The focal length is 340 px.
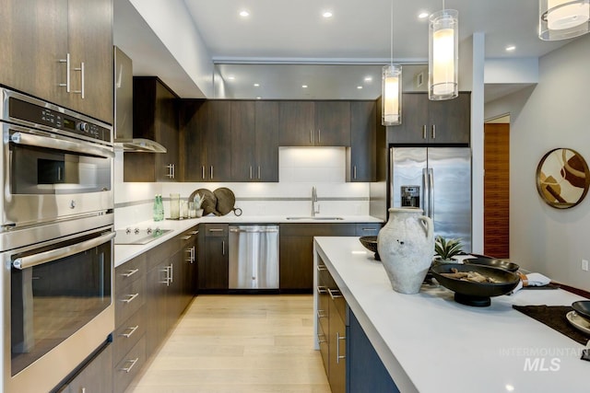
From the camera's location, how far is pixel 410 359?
33.0 inches

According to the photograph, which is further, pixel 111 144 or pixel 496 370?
pixel 111 144

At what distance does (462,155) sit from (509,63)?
1.91 meters

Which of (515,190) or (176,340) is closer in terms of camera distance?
(176,340)

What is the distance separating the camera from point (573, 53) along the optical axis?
4281 millimetres

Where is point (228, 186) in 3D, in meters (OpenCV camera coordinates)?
(-0.93, -0.14, 4.77)

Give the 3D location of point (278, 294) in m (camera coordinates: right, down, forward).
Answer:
(-0.20, 1.24, 4.30)

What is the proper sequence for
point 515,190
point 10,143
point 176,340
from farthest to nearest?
point 515,190 → point 176,340 → point 10,143

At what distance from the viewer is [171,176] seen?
4.08 m

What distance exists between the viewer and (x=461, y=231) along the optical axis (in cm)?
399

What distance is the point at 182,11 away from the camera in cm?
310

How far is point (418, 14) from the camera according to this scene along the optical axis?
346 cm

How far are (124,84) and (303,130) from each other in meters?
2.39

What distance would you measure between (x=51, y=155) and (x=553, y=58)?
18.8ft

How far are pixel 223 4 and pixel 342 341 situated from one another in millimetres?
3077

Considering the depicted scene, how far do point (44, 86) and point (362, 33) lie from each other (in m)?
3.46

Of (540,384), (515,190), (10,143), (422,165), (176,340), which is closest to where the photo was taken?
(540,384)

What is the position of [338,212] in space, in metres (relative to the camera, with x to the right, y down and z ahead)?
(0.62, 0.22, 4.84)

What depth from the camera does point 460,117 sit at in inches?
161

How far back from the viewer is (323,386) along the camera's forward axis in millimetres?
2318

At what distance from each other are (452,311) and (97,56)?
1.76 metres

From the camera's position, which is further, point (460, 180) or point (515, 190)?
point (515, 190)

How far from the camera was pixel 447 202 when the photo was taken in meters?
3.99
